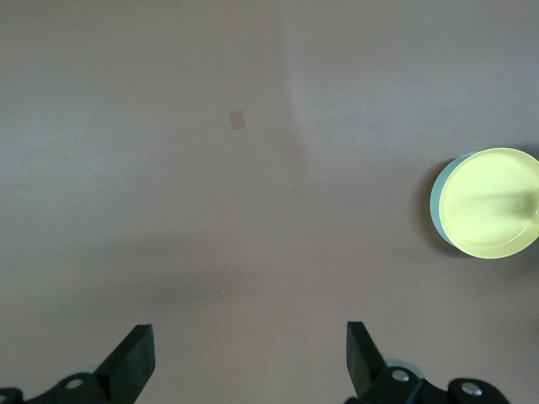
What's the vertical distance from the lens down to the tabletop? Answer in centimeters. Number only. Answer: 57.2
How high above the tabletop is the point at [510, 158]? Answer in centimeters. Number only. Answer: 2.3
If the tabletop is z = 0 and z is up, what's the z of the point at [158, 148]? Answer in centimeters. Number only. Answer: 0.0
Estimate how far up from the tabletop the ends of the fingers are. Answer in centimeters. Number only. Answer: 41.6
